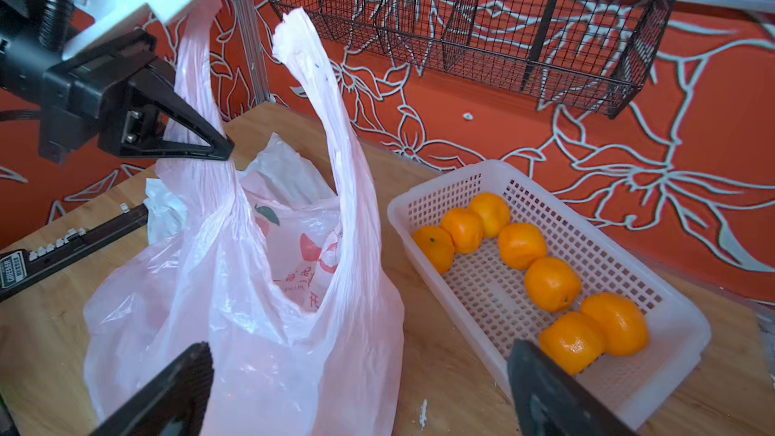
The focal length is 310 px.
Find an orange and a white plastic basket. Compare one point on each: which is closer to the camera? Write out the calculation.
Orange: pixel (610, 309), depth ≈ 41.5 cm
White plastic basket: pixel (480, 291), depth ≈ 50.5 cm
Compare the depths: 41.5 < 50.5
Answer: orange
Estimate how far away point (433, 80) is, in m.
0.654
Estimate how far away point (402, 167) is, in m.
0.738
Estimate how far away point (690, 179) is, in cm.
48.8
